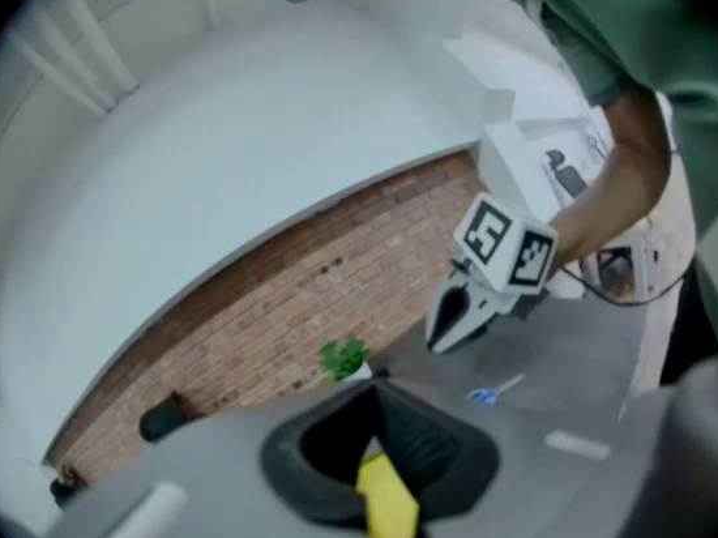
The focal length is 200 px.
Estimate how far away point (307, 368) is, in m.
0.797
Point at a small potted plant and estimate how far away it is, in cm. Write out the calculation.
Position in the image: (345, 362)
Opposite edges: (320, 363), (367, 354)
Size in the image = √((367 - 320)² + (363 - 354)²) = 48 px
Actual size ≈ 16.0 cm
Depth = focal length × actual size / size in the image = 200 × 16.0 / 48 = 66.7 cm
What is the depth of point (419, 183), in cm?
93.7
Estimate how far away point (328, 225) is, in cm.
81.9
